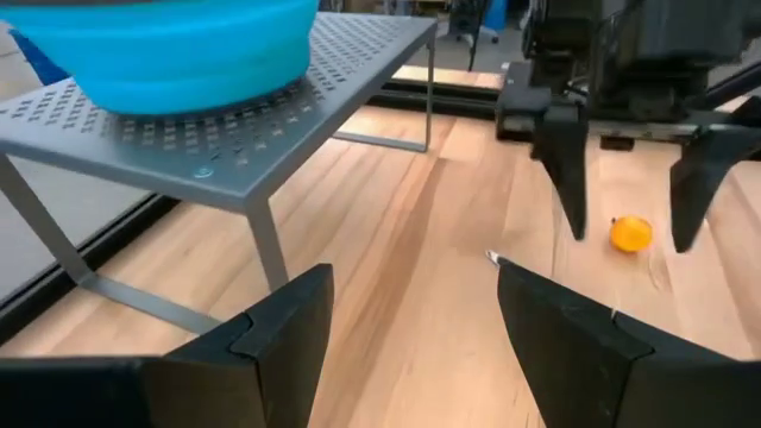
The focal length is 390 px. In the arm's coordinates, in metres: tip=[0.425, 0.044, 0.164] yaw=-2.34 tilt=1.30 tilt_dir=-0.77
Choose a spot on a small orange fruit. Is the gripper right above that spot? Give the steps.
Small orange fruit: pixel (631, 233)
Spot straight below the gripper: below the image
Error right in the image ≈ 0.202 m
Error up in the image ≈ 0.183 m
Image right, in the arm's axes = (cos(yaw), sin(yaw)) = (cos(-2.34), sin(-2.34)) = (-0.696, -0.718)
Image up, in the arm's axes = (-sin(yaw), cos(yaw)) = (0.718, -0.696)
Move = error right × image right + error up × image up = 0.202 × (-0.696, -0.718) + 0.183 × (0.718, -0.696) = (-0.009, -0.272) m
Target = tip + move = (0.425, 0.044) + (-0.009, -0.272) = (0.416, -0.228) m
Distance to move = √((-0.009)² + (-0.272)²) = 0.272 m
Lined up (within 0.02 m)? 0.272 ≥ 0.02, so no
